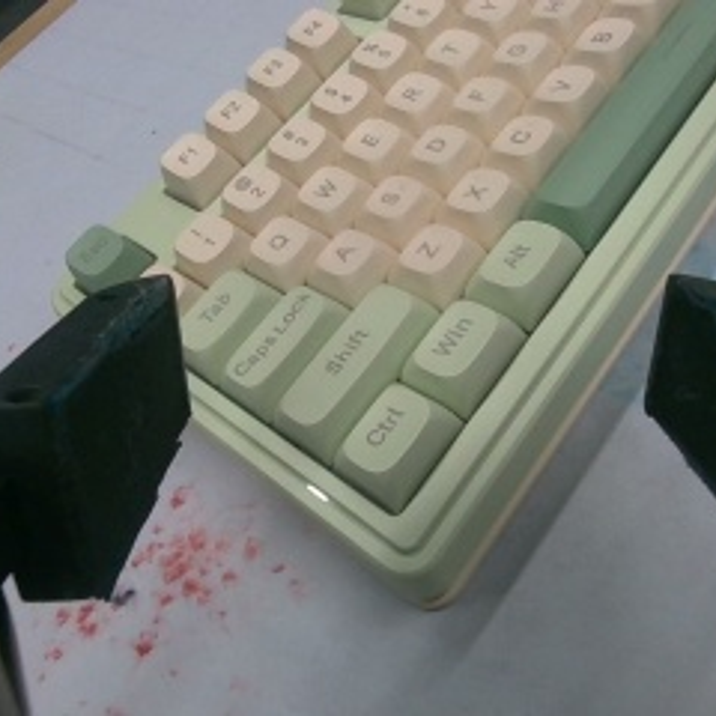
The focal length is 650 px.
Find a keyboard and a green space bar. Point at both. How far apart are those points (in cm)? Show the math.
Keyboard: pixel (419, 219), depth: about 15.6 cm
Green space bar: pixel (592, 180), depth: about 14.3 cm
Difference in the image plane: about 3.8 cm
Depth difference = 15.6 - 14.3 = 1.3 cm
Straight-line distance = sqrt(difference in the image plane^2 + depth difference^2) = sqrt(3.8^2 + 1.3^2) = 4.0 cm
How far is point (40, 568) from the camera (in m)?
0.075
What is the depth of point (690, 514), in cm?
12.7
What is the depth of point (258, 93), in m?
0.193
